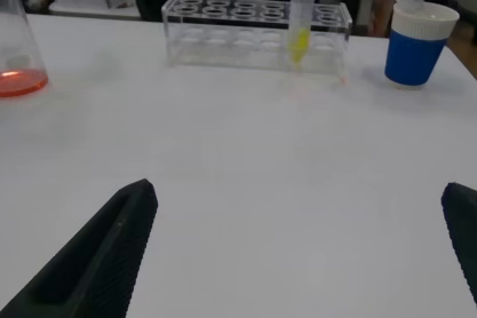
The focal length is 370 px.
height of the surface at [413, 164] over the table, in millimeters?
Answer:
0 millimeters
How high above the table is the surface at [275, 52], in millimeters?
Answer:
19 millimeters
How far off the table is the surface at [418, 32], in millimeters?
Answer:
75 millimeters
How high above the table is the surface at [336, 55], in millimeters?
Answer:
20 millimeters
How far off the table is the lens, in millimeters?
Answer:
217 millimeters
